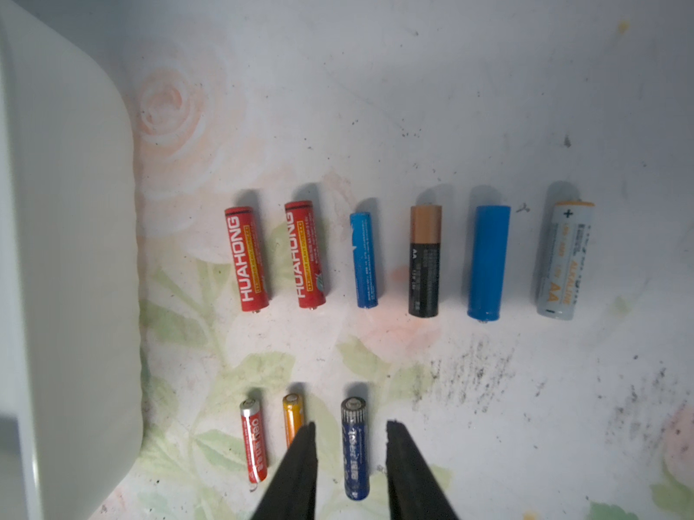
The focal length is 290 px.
**Question:** Tell me: the surface at (133, 239) or the surface at (575, 82), which is nearer the camera?
**Answer:** The surface at (575, 82), by the look of it.

**Question:** If I'm looking through this camera, how far away is the dark blue battery at (353, 450)?
**Answer:** Maybe 14.9 centimetres.

**Question:** The surface at (133, 239) from the surface at (204, 119), distance?
**Answer:** Straight line: 7.0 centimetres.

**Question:** Give the depth of the surface at (570, 403) relative to the camera.
**Answer:** The depth is 14.8 centimetres.

